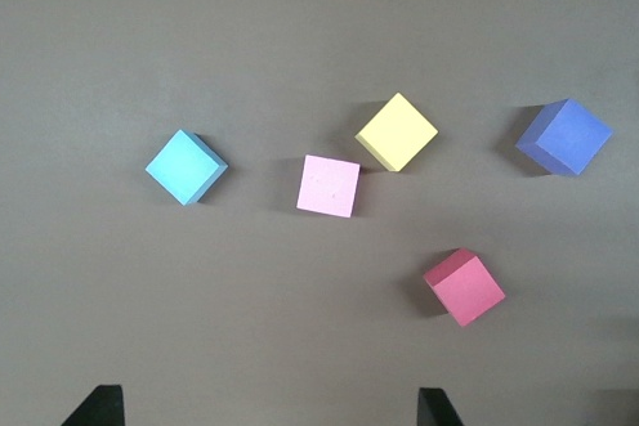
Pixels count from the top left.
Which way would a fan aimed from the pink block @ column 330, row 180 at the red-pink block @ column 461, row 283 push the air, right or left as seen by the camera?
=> right
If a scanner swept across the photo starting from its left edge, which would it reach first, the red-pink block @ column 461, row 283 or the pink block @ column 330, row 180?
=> the pink block
